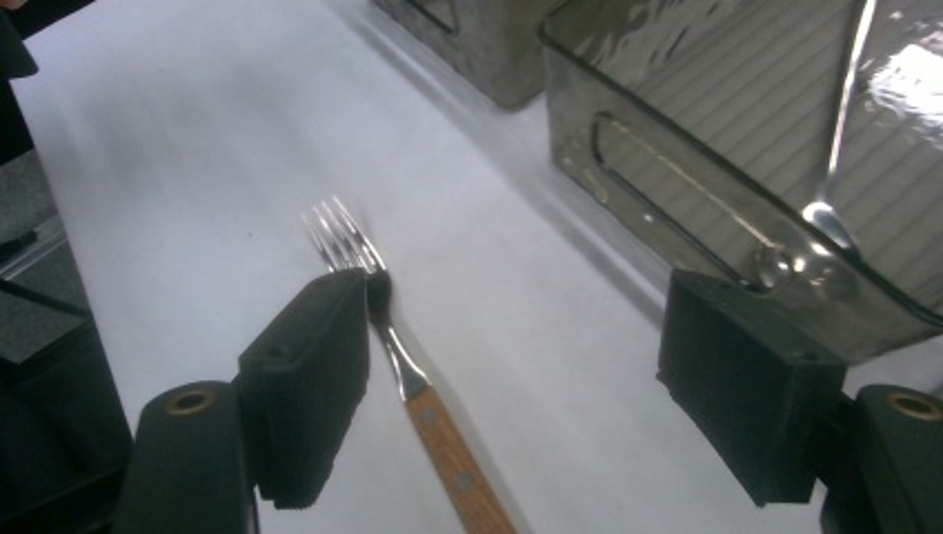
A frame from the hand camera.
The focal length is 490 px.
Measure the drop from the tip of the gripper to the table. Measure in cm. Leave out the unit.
9.6
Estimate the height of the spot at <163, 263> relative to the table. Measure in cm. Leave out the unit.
0.0
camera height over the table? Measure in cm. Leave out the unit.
20.1
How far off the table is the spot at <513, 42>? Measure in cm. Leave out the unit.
4.5
